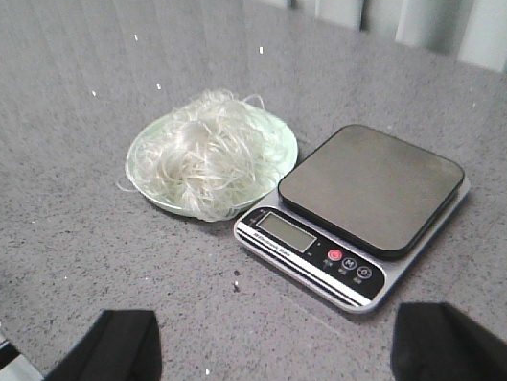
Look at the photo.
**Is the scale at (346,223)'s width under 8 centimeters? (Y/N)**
N

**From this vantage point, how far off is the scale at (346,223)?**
around 41.0 centimeters

